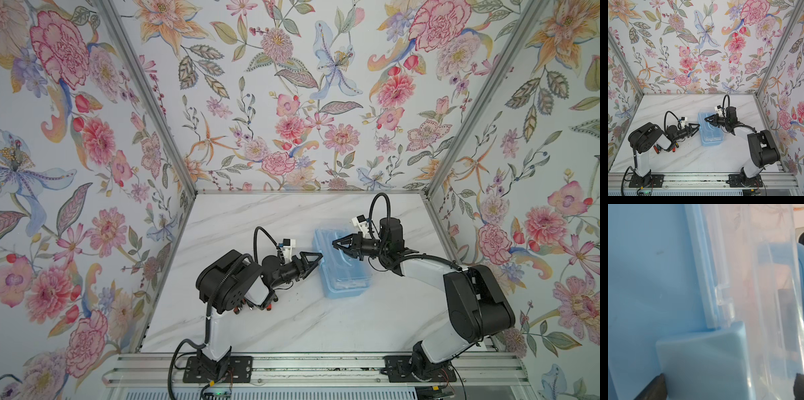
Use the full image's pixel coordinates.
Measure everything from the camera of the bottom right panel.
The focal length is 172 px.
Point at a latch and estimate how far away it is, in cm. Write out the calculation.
Location: (703, 372)
Edge pixels: (666, 385), (749, 366)
Size in the image = sqrt((749 - 666)^2 + (385 - 366)^2) = 85 px
Actual size ≈ 4.5 cm
Depth = focal length * actual size / size in the image = 172 * 4.5 / 85 = 9.1 cm
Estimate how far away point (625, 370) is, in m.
0.099
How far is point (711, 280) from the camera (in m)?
0.093
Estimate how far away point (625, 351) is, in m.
0.097
